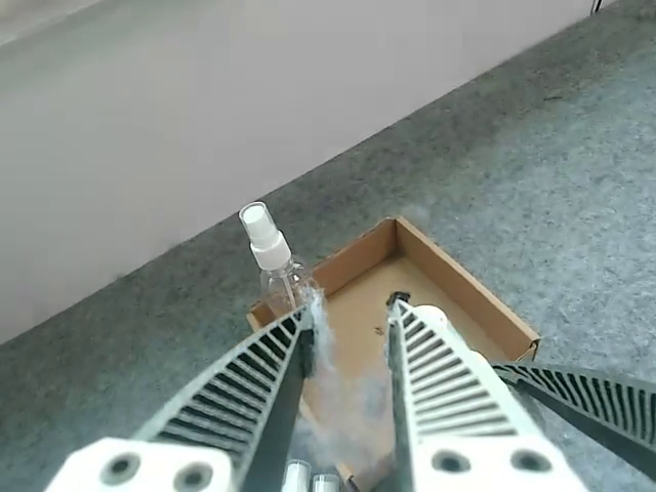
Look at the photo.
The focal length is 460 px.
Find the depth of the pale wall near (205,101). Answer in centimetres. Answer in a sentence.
The camera is separated from the pale wall near (205,101) by 42.5 centimetres.

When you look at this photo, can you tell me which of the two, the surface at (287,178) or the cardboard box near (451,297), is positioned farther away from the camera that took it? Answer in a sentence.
Of the surface at (287,178) and the cardboard box near (451,297), the one farther from the camera is the surface at (287,178).

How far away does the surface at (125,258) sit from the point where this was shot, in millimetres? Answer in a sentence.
The z-distance from the camera to the surface at (125,258) is 482 millimetres.

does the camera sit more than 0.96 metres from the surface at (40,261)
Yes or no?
No.

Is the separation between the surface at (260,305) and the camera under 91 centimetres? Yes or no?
Yes.

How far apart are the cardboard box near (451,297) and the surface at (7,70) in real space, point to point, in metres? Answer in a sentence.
The surface at (7,70) lies at a distance from the cardboard box near (451,297) of about 0.379 metres.

